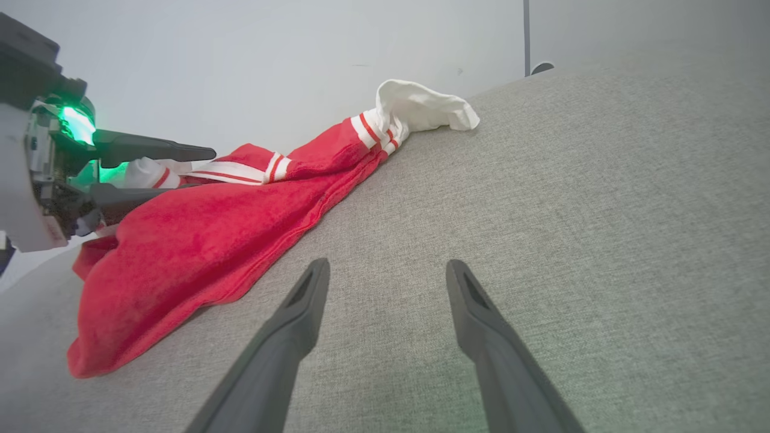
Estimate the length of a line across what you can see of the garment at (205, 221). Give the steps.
Actual size ~ 27.5 cm
Opposite edges: (83, 292), (432, 91)
Size in pixels = sqrt((432 - 83)**2 + (292 - 91)**2) = 403 px
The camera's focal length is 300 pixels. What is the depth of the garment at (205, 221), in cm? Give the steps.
Distance = focal length * actual size / size in pixels = 300 * 27.5 / 403 = 20.5 cm
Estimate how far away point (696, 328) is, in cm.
11.5
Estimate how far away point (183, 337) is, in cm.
20.1
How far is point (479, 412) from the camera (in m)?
0.12
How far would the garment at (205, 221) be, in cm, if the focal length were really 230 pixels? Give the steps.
Distance = focal length * actual size / size in pixels = 230 * 27.5 / 403 = 15.7 cm
